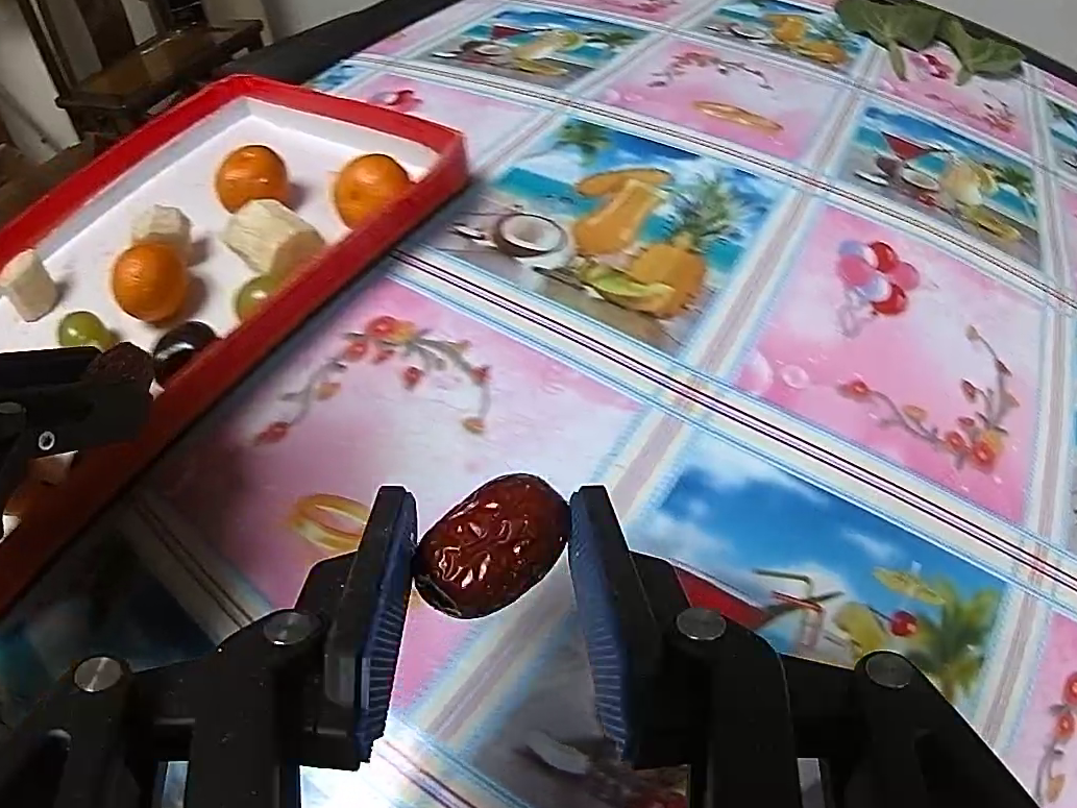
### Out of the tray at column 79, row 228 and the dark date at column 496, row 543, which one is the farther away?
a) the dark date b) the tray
b

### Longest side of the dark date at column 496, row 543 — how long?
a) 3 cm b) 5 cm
a

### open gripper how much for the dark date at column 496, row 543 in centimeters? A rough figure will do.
2 cm

